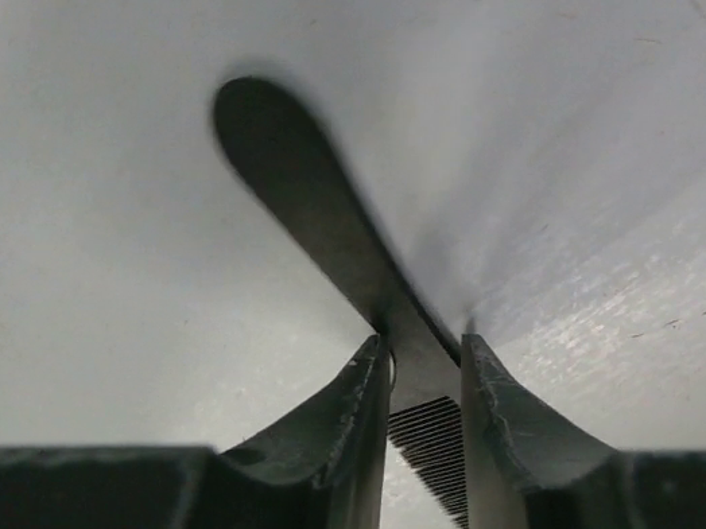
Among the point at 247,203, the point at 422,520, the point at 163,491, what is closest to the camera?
the point at 163,491

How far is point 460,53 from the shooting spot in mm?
108

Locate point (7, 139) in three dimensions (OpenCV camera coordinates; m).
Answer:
(-0.069, -0.025, 0.128)

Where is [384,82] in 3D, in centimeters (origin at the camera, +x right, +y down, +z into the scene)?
(0.6, -3.5, 11.3)

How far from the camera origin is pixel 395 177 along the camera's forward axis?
0.124 m

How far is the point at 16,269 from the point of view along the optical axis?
147 mm

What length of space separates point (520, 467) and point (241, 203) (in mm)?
86

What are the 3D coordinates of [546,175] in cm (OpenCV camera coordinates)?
(4.1, -1.9, 12.0)

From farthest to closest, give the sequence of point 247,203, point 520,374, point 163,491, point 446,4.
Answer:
point 520,374, point 247,203, point 446,4, point 163,491

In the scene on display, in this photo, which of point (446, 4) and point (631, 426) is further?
point (631, 426)

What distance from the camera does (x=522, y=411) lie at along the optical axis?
0.089 metres

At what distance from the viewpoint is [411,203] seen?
127 millimetres

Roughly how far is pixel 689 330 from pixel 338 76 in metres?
0.107

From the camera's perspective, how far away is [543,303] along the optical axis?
139 millimetres

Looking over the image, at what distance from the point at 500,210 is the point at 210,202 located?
63 millimetres

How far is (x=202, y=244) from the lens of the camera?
13.8 cm

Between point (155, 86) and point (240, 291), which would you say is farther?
point (240, 291)

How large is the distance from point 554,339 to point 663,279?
1.22 inches

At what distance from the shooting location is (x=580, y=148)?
11.6cm

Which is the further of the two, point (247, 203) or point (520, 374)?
point (520, 374)

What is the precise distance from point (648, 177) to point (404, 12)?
6.1 cm

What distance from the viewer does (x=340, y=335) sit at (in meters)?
0.150

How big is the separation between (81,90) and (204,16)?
0.030 meters
